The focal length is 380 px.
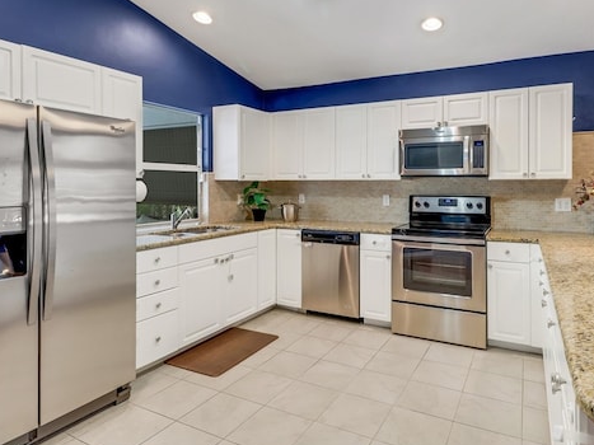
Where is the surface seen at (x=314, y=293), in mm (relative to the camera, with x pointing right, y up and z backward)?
(189, -686, -3805)

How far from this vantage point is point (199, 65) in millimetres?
3892

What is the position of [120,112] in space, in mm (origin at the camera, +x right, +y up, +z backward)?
(-1276, 811, -2936)

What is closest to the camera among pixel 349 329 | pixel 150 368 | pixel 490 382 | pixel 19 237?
pixel 19 237

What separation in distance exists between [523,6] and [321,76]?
208 cm

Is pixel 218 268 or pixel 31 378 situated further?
pixel 218 268

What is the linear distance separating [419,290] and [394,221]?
0.96 m

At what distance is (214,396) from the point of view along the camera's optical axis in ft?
8.40

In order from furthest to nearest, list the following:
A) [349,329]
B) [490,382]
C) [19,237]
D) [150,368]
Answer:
[349,329], [150,368], [490,382], [19,237]

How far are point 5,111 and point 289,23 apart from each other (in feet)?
7.20

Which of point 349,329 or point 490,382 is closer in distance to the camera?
point 490,382

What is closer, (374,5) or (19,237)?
(19,237)

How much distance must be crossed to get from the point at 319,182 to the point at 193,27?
199 cm

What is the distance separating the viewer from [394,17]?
9.59 ft

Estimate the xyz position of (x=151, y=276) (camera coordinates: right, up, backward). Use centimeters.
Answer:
(-99, -37, -281)

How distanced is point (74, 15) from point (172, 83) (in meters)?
0.89

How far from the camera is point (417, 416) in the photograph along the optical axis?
7.23 feet

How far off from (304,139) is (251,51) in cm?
102

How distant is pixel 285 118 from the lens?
14.0 feet

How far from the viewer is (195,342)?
3.26m

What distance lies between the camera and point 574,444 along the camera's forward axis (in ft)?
3.17

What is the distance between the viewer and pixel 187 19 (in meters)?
3.43

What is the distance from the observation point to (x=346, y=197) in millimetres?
4275
